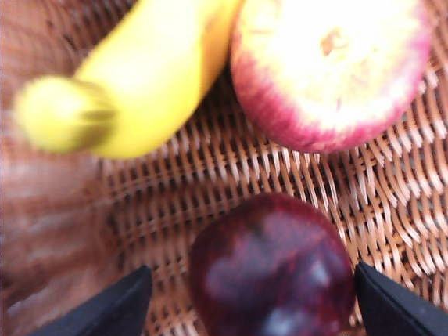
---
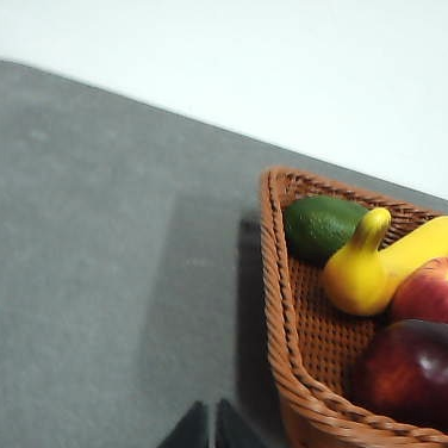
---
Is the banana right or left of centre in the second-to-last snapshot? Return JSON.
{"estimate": "left"}
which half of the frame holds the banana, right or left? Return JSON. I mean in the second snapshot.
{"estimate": "right"}
